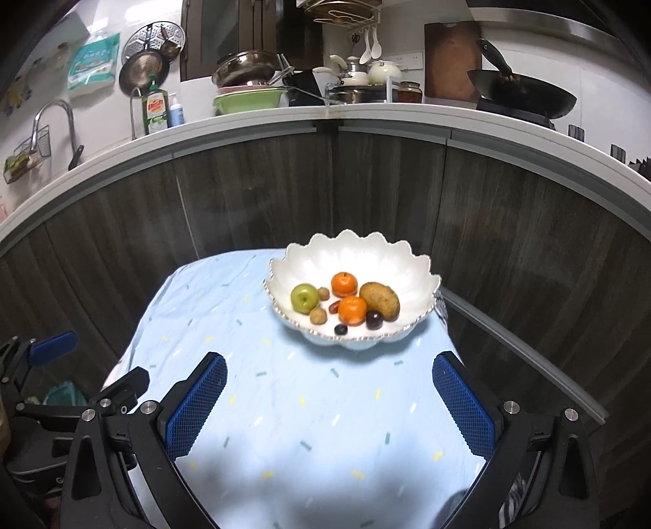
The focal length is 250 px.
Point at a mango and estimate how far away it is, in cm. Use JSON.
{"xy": [379, 300], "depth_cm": 38.7}
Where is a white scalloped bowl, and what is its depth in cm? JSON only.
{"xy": [350, 252], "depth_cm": 51.2}
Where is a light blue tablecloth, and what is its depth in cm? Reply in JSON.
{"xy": [284, 386], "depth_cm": 31.2}
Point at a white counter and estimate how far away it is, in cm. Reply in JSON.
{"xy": [325, 115], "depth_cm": 59.6}
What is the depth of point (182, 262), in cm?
59.2
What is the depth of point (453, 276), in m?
0.50
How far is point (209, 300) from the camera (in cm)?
45.2
